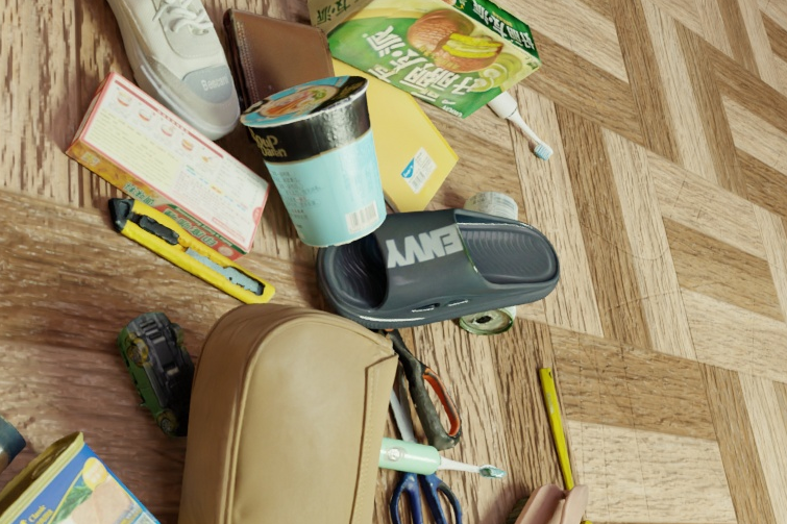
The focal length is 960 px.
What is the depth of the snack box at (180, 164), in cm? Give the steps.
Edges: (86, 111), (259, 224)
Actual size parallel to the image plane ≈ 16.2 cm
Apparent size = √((259 − 86)² + (224 − 111)²) = 207 px
Depth = focal length × actual size ÷ apparent size = 960 × 16.2 ÷ 207 = 75.1 cm
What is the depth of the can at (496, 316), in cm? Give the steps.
Edges: (495, 191), (487, 336)
Actual size parallel to the image plane ≈ 14.9 cm
Apparent size = √((495 − 487)² + (336 − 191)²) = 145 px
Depth = focal length × actual size ÷ apparent size = 960 × 14.9 ÷ 145 = 98.6 cm
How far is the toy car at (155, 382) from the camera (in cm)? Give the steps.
Edges: (134, 318), (184, 435)
Actual size parallel to the image plane ≈ 9.0 cm
Apparent size = √((184 − 134)² + (435 − 318)²) = 127 px
Depth = focal length × actual size ÷ apparent size = 960 × 9.0 ÷ 127 = 68.0 cm
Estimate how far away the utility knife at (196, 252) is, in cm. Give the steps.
Edges: (109, 205), (271, 298)
Actual size parallel to the image plane ≈ 14.6 cm
Apparent size = √((271 − 109)² + (298 − 205)²) = 187 px
Depth = focal length × actual size ÷ apparent size = 960 × 14.6 ÷ 187 = 75.0 cm
